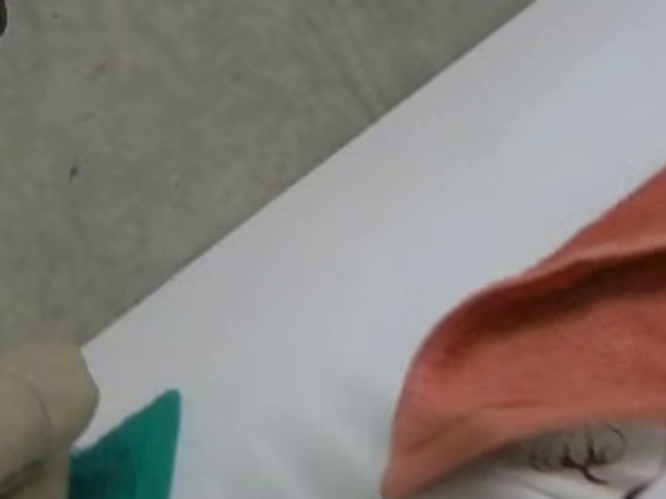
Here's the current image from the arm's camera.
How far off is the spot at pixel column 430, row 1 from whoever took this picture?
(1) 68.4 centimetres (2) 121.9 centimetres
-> (1)
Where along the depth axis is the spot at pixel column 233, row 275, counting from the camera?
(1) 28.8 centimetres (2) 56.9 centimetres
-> (2)
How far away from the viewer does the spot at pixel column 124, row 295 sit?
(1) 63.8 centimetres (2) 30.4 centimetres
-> (1)
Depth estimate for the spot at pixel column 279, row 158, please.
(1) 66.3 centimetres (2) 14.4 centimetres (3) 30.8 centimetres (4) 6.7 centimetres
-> (1)
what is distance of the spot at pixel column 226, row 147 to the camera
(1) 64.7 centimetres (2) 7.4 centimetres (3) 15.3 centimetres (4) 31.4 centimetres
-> (1)
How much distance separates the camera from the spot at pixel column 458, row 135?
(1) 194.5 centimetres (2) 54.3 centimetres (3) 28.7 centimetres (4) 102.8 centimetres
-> (2)
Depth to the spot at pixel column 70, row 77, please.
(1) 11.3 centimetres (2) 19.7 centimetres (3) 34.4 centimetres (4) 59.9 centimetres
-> (4)
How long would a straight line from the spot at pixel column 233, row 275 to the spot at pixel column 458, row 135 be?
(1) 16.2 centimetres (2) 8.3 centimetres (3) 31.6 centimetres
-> (1)
